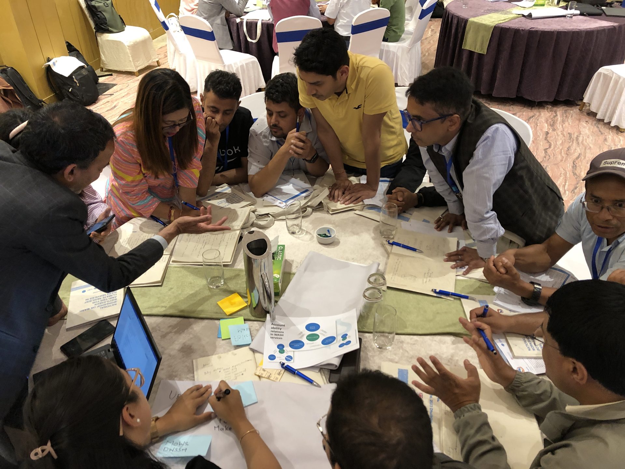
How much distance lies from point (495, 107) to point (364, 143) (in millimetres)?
3287

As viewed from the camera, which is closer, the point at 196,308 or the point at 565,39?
the point at 196,308

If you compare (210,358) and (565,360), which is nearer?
(565,360)

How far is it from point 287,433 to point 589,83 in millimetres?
4998

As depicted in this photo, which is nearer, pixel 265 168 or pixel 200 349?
pixel 200 349

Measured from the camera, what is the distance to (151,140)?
1.81 metres

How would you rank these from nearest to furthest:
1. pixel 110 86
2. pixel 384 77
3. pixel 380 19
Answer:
pixel 384 77
pixel 380 19
pixel 110 86

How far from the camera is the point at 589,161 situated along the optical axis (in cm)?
389

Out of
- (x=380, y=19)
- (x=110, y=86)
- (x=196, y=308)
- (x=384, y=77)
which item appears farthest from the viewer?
(x=110, y=86)

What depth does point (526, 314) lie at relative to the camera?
144cm

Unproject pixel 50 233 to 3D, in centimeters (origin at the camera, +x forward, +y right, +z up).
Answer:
(123, -73, 0)

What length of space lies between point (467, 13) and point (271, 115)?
3.66 metres

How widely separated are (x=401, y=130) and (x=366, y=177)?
42 centimetres

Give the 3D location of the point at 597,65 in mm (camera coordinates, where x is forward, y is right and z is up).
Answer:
(4539, 2926, 1728)

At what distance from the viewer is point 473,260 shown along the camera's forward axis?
1.73 m

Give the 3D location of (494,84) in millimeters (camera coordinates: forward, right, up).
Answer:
(4902, 2014, 1664)

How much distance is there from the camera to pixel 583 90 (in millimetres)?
4727

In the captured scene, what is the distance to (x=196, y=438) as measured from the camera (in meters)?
1.17

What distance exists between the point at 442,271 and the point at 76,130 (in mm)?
1323

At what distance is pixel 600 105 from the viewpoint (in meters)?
4.48

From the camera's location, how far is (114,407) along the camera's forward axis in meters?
0.91

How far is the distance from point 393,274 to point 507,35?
12.8ft

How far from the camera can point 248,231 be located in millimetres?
1844
